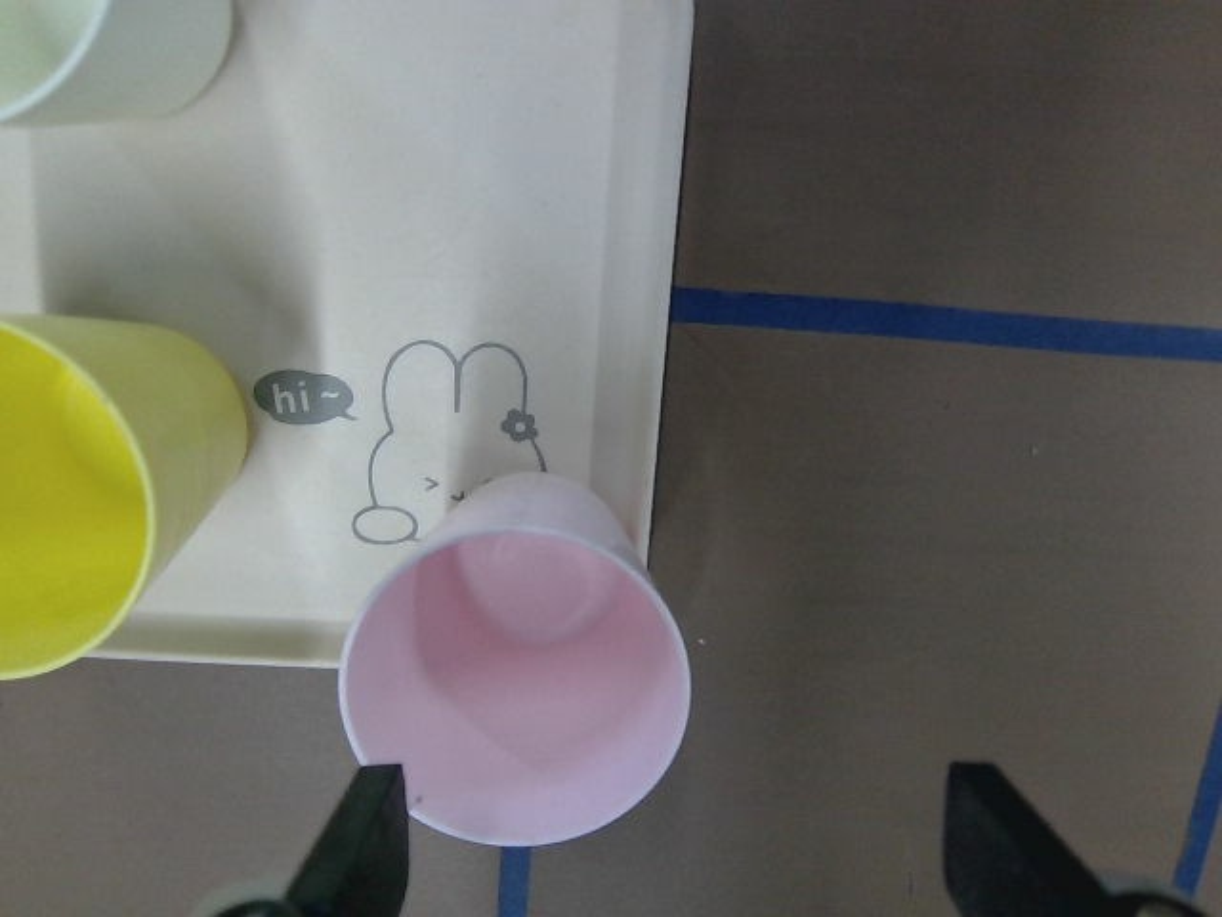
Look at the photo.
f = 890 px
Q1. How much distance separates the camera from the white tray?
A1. The depth is 24.9 cm.

